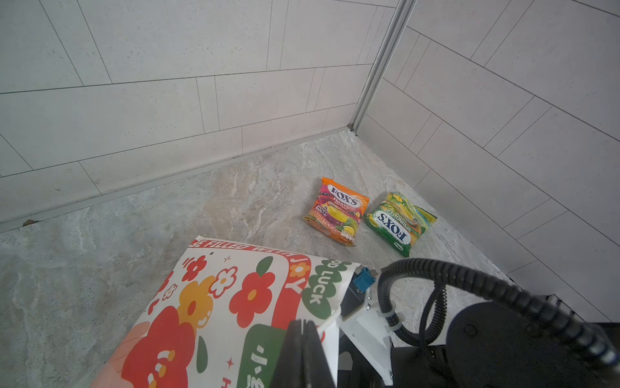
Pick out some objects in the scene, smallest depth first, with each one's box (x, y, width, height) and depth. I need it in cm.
- orange candy bag: [304, 177, 65, 69]; 53.0 cm
- green candy bag: [364, 192, 73, 65]; 54.6 cm

